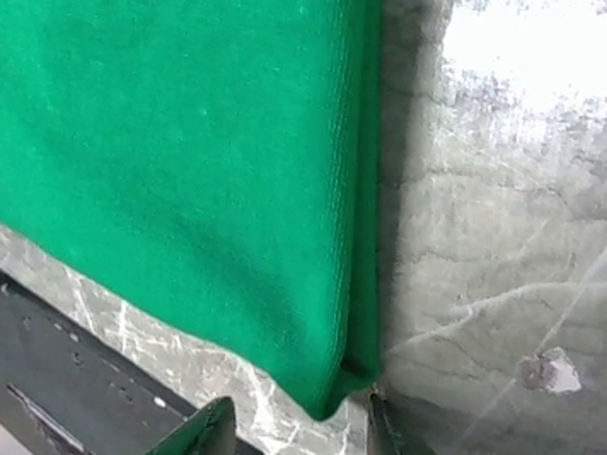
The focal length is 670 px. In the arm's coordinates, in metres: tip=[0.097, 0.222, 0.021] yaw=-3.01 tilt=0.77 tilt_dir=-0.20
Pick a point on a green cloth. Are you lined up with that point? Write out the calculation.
Green cloth: at (149, 94)
Going straight down, the gripper lands at: (301, 412)
Error right in the picture ~ -0.038 m
Error up in the picture ~ 0.063 m
Picture right, in the arm's axes = (cos(yaw), sin(yaw)) = (cos(-3.01), sin(-3.01)) = (-0.991, -0.131)
Picture up, in the arm's axes = (-sin(yaw), cos(yaw)) = (0.131, -0.991)
Move = error right * picture right + error up * picture up = -0.038 * (-0.991, -0.131) + 0.063 * (0.131, -0.991) = (0.046, -0.057) m
New position = tip + move = (0.097, 0.222) + (0.046, -0.057) = (0.143, 0.165) m
Length of the move = sqrt(0.046**2 + (-0.057)**2) = 0.073 m
Lined up (within 0.02 m)? 0.073 >= 0.02, so no
